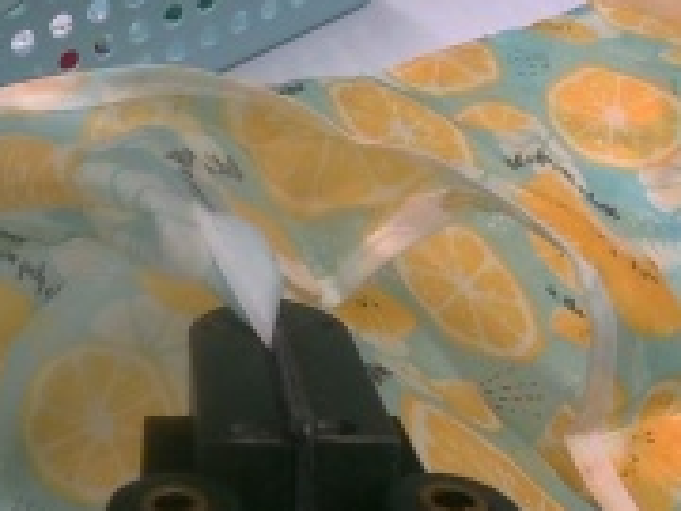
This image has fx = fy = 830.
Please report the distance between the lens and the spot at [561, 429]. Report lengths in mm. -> About 236 mm
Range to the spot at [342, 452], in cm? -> About 7.9 cm
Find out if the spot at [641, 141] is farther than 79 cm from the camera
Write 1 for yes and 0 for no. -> 0
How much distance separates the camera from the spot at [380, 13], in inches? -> About 15.2 in
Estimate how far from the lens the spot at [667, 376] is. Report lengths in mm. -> About 255 mm
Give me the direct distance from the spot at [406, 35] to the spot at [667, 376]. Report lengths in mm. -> About 189 mm
